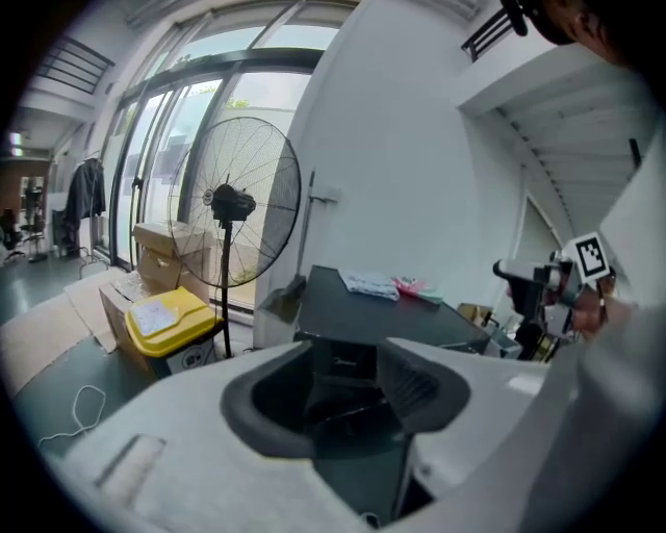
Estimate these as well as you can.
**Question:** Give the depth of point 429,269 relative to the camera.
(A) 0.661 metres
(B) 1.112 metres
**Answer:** (B) 1.112 metres

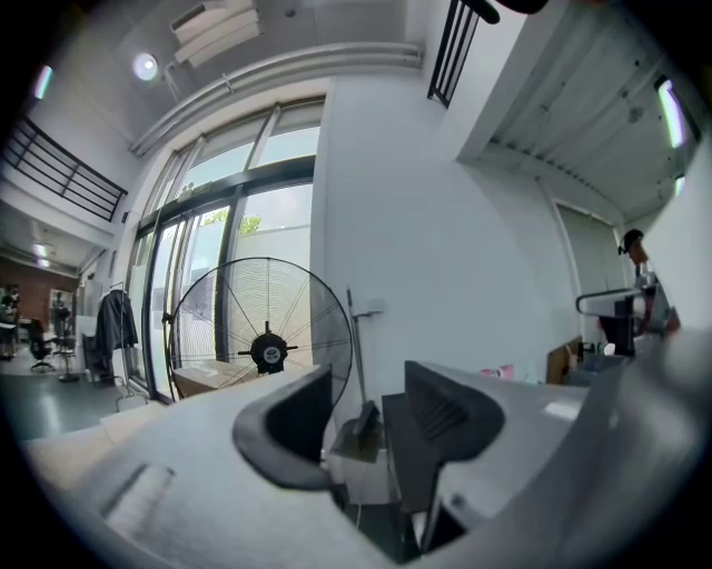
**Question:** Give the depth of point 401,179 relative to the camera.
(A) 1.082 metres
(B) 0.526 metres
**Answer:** (A) 1.082 metres

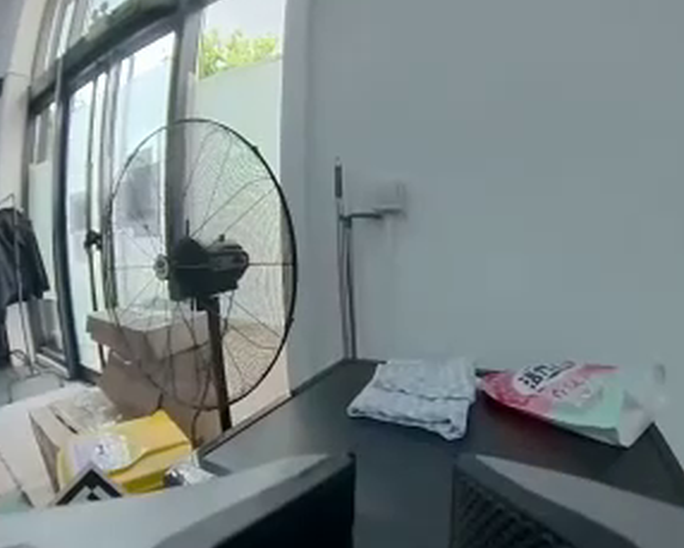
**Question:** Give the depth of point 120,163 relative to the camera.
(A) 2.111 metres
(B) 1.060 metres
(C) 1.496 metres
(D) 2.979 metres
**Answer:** (A) 2.111 metres

